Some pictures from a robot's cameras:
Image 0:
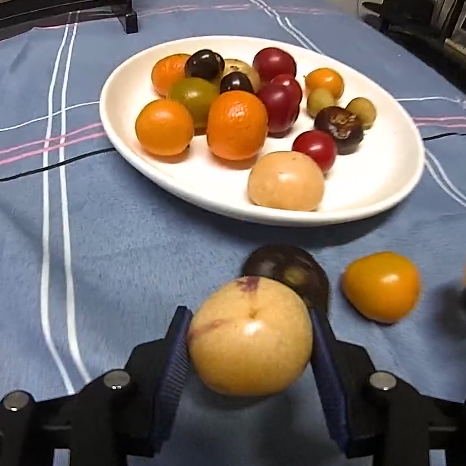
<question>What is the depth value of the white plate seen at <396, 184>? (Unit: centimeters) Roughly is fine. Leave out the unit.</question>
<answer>22</answer>
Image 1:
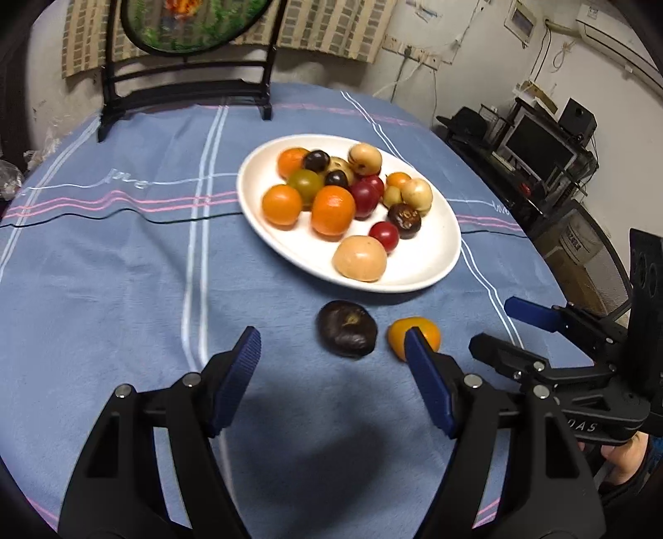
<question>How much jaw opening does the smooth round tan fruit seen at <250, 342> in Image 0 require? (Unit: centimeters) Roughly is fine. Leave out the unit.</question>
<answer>4</answer>
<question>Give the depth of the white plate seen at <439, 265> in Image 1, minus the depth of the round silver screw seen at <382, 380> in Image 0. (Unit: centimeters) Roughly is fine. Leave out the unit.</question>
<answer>16</answer>
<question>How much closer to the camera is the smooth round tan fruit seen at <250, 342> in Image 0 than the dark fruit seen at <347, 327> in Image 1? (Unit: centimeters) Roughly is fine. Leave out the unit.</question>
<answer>8</answer>
